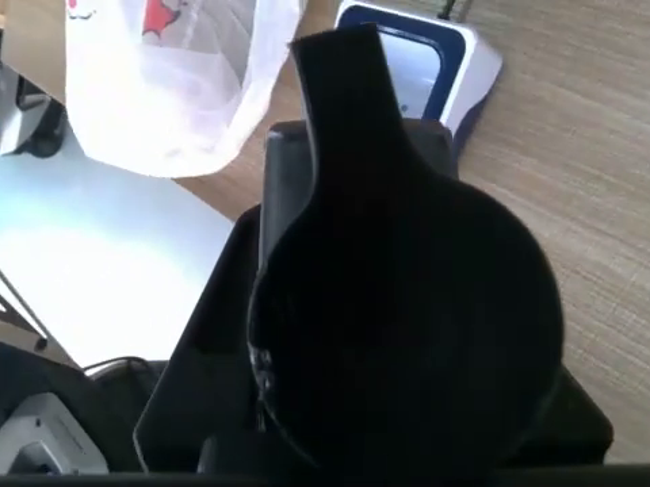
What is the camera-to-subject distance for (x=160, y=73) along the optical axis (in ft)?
1.26

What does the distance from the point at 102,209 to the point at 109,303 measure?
0.36 meters

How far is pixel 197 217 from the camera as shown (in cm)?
141.1

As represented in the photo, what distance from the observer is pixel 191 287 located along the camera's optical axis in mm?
1429

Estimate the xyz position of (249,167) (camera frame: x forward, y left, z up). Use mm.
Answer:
(410, 71, 72)

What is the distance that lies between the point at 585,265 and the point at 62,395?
408 mm

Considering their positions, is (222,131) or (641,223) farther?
(222,131)

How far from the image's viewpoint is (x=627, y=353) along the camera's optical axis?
0.27 m

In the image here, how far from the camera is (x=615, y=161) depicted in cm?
26.9

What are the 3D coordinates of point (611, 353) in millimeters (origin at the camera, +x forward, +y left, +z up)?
(278, -174, -67)

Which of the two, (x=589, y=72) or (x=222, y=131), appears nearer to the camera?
(x=589, y=72)

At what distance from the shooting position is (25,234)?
75.71 inches

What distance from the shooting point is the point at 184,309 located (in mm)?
1443

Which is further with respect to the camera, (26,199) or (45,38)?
(26,199)

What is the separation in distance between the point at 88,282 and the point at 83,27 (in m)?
1.62

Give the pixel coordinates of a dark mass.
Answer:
[410, 311]

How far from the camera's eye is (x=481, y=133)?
306 millimetres

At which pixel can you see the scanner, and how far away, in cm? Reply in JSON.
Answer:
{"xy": [423, 54], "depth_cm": 25.9}

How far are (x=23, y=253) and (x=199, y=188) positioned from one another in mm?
1947
